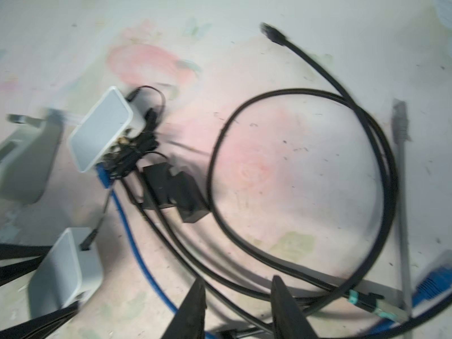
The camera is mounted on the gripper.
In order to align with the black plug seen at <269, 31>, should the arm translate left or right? right
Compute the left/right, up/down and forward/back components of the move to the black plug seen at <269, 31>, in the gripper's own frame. 52 millimetres to the right, 139 millimetres up, 265 millimetres forward.
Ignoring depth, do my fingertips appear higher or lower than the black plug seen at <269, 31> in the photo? Lower.
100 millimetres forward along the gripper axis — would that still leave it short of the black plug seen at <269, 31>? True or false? True.
